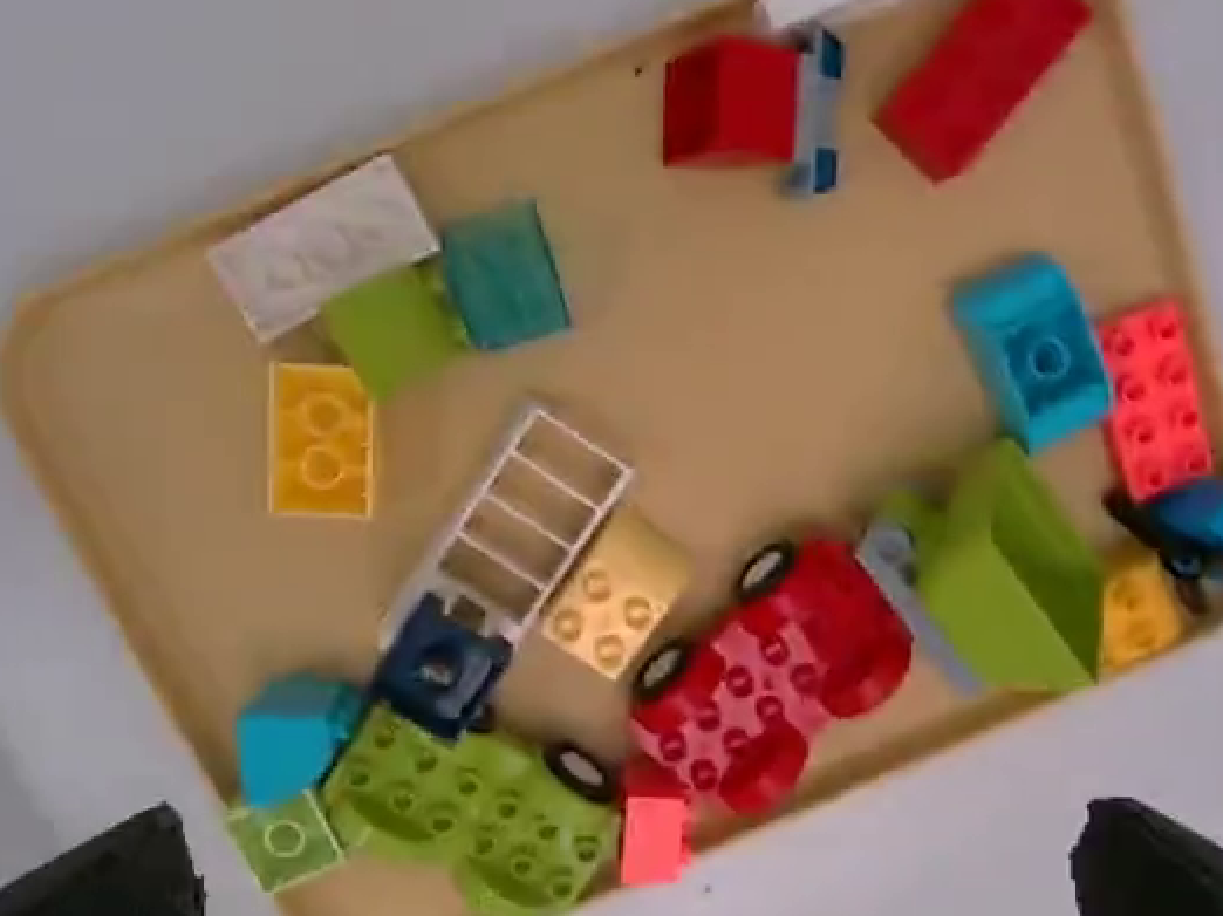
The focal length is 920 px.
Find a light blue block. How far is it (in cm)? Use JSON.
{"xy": [1020, 315], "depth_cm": 30.2}
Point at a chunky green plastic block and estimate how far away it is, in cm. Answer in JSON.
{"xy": [1008, 577], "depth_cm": 27.1}
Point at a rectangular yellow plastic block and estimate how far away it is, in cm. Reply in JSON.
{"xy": [322, 408], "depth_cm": 29.1}
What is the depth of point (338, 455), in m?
0.293
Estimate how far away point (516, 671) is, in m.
0.332
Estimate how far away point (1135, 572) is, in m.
0.324
